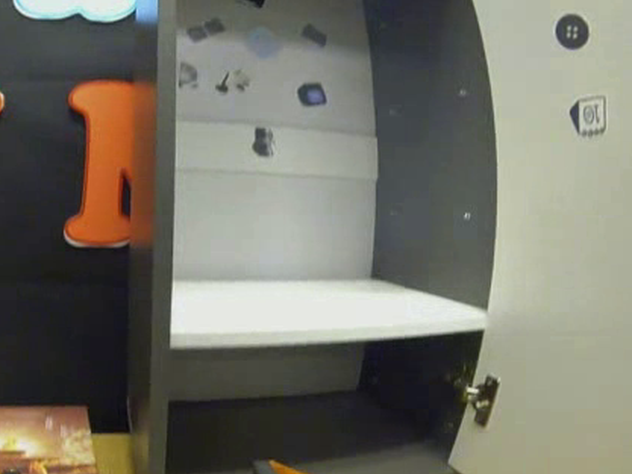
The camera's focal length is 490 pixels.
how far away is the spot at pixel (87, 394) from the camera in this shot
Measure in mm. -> around 728 millimetres
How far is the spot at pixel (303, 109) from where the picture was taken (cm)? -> around 69.2 centimetres
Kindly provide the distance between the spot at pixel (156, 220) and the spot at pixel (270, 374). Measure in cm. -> around 40.4 centimetres
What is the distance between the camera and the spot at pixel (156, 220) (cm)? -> around 34.5 centimetres
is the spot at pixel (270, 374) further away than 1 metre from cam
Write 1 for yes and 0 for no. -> 0
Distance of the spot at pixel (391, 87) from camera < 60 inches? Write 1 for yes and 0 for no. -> 1
